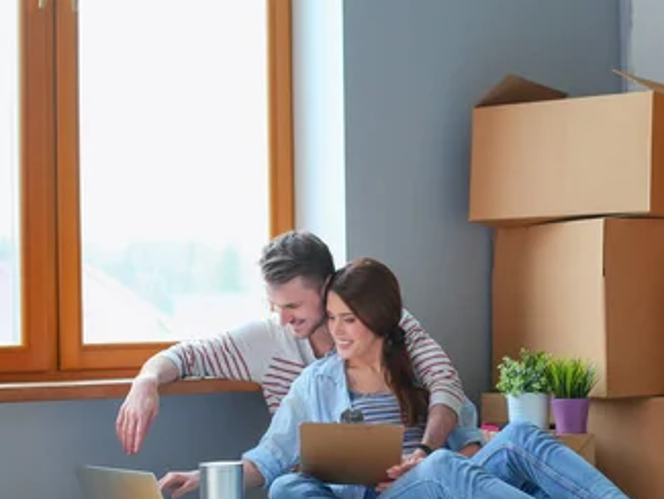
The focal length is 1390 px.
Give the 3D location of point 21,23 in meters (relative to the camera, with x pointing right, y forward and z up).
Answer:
(-0.68, 3.15, 0.50)

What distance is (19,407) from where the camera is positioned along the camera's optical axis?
294 centimetres

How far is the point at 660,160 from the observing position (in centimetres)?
329

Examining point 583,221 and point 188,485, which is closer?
point 188,485

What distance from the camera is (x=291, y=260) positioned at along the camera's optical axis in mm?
2991

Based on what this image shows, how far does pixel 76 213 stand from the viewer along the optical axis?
10.5 feet

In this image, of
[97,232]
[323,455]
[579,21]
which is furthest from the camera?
[579,21]

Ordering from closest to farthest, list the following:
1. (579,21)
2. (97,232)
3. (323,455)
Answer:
(323,455) < (97,232) < (579,21)

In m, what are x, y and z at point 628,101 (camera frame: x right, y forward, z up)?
(0.70, 3.30, 0.35)

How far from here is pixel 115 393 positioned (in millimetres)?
3002

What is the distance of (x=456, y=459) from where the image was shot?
2537 millimetres

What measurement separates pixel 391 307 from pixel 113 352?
2.39 ft

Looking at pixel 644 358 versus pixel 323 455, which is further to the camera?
pixel 644 358

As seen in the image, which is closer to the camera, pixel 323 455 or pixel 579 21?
pixel 323 455

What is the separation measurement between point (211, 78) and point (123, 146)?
304 millimetres

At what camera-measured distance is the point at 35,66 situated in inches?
124

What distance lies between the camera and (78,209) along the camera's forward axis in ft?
10.5

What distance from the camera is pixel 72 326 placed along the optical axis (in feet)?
10.4

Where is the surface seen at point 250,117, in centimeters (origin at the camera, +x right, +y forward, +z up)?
(-20, 354, 33)

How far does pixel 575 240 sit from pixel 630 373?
0.35m

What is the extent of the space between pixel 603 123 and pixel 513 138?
0.25 m

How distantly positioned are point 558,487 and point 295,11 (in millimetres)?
1558

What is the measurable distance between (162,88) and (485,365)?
43.3 inches
